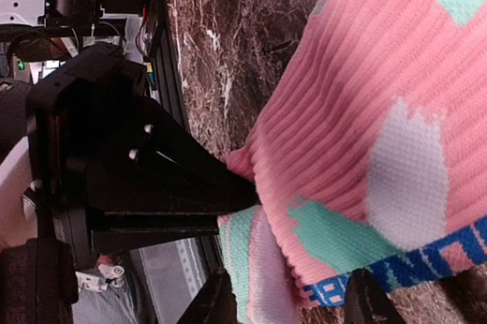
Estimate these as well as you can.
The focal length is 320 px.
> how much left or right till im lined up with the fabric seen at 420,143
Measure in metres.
0.029 metres to the right, more or less.
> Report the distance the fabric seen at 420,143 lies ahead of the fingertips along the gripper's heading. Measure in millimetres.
About 12 millimetres.
